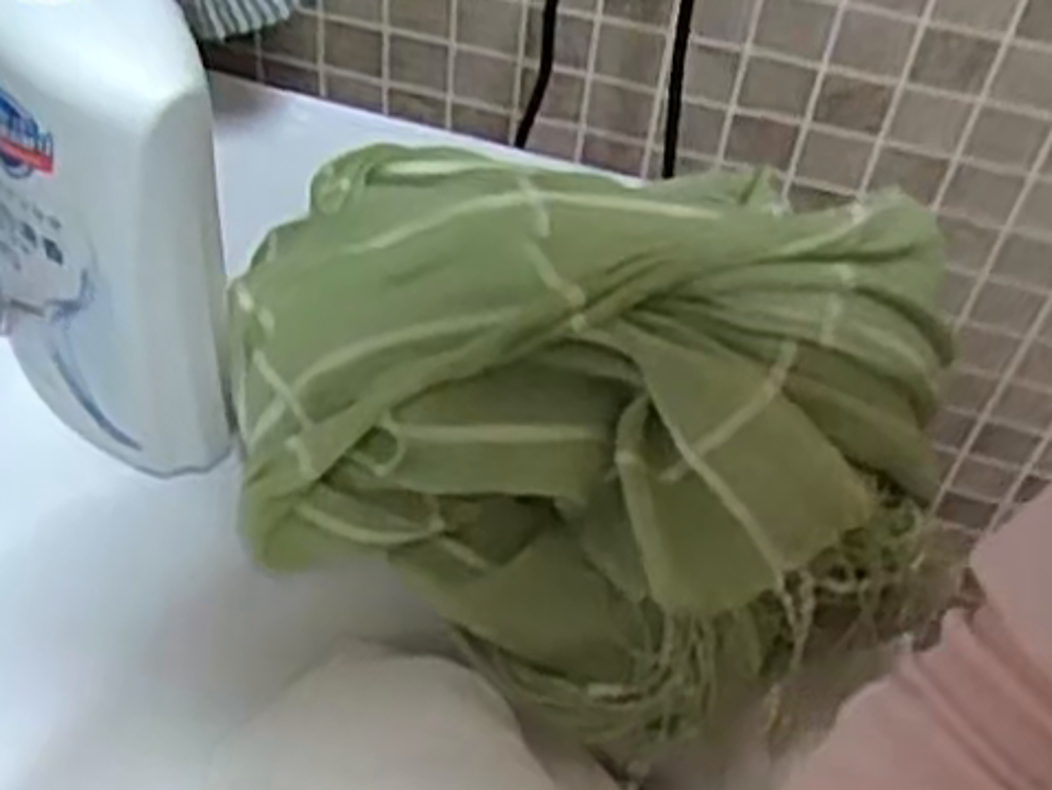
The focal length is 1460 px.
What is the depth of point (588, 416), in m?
0.479
